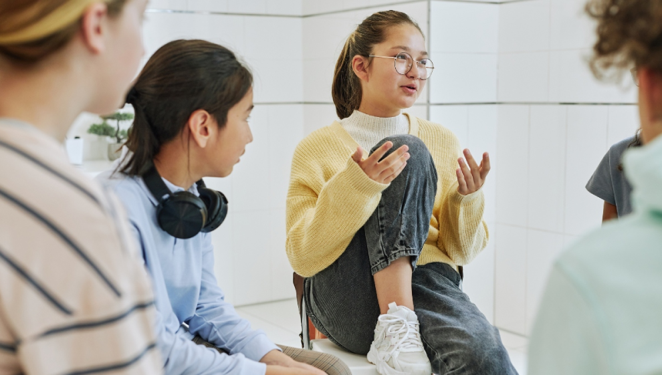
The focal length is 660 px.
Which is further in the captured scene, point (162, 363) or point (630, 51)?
point (162, 363)

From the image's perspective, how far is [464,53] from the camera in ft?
9.16

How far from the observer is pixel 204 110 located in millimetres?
1302

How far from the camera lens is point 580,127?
8.53 feet

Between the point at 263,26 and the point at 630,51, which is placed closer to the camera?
the point at 630,51

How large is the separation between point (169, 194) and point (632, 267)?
891mm

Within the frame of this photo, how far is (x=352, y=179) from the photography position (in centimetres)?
154

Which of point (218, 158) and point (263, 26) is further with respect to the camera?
point (263, 26)

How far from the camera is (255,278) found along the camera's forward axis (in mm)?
3479

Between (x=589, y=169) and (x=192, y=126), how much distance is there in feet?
5.92

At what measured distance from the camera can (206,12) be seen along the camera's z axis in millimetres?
3221

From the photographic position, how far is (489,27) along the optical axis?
2.85m

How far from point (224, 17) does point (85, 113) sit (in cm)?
81

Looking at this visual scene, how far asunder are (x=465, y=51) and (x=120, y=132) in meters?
1.55

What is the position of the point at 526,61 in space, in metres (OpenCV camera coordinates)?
(0.82, -0.52, 2.76)

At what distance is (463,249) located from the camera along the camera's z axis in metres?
1.77

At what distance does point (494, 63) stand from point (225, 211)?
6.09 feet

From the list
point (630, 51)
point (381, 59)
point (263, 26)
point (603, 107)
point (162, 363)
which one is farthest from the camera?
point (263, 26)

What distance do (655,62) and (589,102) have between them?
6.76 ft

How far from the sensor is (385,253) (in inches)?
60.7

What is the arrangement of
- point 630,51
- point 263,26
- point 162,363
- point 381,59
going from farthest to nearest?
point 263,26
point 381,59
point 162,363
point 630,51

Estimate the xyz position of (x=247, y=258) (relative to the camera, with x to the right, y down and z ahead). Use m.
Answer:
(-0.44, 0.37, 3.44)

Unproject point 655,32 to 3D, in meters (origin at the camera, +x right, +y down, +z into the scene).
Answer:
(0.30, -0.14, 0.62)
